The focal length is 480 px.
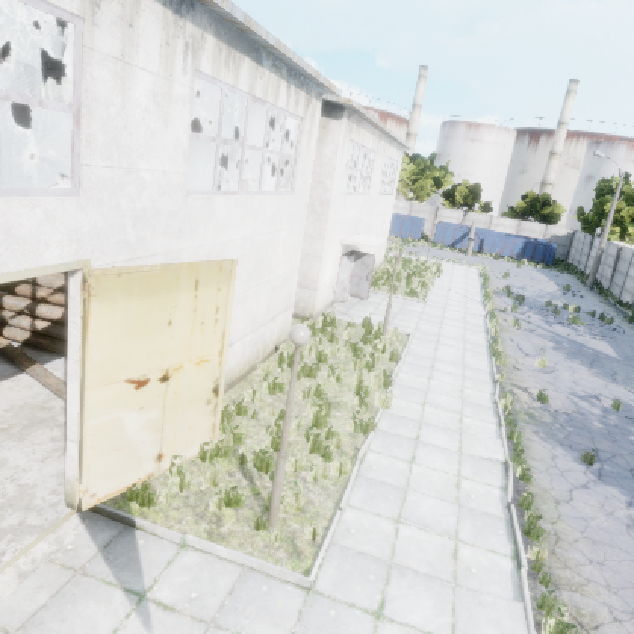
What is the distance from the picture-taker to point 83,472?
7532 millimetres

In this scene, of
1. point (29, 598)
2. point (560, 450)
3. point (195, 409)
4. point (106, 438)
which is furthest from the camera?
point (560, 450)

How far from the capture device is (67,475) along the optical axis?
762 cm

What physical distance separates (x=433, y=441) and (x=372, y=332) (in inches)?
291

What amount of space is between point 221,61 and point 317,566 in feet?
28.1

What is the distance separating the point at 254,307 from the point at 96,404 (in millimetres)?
5971

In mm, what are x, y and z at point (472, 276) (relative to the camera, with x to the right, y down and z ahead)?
(11446, -3062, 34909)

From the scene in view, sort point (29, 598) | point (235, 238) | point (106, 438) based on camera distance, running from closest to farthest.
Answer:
1. point (29, 598)
2. point (106, 438)
3. point (235, 238)

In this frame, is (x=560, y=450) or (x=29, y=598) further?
(x=560, y=450)

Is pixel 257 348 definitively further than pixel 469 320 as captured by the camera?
No

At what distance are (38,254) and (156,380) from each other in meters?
2.91

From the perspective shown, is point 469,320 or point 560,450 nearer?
point 560,450

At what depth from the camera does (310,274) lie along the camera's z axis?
18393mm

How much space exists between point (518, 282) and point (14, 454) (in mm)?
33787

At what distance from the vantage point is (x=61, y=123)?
1682cm

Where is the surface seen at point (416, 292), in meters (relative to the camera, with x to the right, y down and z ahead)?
(5.19, -1.31, 24.79)

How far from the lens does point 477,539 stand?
27.8 feet

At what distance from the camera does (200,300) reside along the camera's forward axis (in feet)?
27.3

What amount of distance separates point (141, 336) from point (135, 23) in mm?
4407

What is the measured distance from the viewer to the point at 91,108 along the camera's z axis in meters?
6.12

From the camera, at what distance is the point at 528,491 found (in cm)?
967

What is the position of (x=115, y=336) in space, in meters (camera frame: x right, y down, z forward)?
(-2.94, 0.27, 7.24)

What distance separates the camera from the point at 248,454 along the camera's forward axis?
9952mm
